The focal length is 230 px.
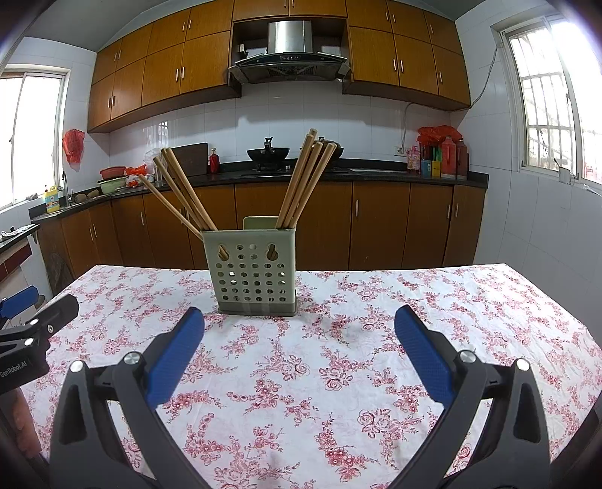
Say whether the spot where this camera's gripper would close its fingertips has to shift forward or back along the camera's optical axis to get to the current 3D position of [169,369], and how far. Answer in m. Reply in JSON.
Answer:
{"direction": "back", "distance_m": 0.060}

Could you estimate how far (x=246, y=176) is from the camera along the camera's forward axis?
149.0cm

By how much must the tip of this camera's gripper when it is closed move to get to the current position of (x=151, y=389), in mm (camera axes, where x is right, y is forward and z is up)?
(-52, -74, -12)

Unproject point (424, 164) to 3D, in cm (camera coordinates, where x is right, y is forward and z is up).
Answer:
(109.9, 174.4, 71.4)

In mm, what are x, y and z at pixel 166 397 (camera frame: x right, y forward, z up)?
(-50, 61, -56)

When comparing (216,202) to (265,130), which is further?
(265,130)

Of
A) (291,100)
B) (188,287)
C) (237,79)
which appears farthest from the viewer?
(291,100)

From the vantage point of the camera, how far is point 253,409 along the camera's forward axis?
0.648 ft

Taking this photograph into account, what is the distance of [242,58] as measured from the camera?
152.7 centimetres

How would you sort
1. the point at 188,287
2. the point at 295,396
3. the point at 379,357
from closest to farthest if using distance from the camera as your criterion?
1. the point at 295,396
2. the point at 379,357
3. the point at 188,287

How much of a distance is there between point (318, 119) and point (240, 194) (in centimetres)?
100.0

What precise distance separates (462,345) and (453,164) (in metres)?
1.837

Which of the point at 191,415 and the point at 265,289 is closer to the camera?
the point at 191,415

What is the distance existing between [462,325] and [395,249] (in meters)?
1.370

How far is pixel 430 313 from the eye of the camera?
34.2cm

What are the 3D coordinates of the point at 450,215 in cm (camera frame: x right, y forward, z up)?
(115.0, 149.1, 23.2)

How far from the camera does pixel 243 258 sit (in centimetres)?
32.0

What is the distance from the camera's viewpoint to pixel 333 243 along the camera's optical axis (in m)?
1.582

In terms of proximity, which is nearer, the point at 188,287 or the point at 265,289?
the point at 265,289

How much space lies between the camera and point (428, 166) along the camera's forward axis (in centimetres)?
172.9

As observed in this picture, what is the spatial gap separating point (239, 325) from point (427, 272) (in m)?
0.422

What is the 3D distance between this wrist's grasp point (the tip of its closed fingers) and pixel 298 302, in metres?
0.273

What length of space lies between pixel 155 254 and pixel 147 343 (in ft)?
5.339

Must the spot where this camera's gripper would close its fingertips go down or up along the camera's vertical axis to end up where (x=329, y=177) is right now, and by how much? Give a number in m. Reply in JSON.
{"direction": "up", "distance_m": 0.472}

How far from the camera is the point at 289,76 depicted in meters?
1.537

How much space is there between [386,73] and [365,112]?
1.558ft

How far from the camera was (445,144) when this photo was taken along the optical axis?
1.499 m
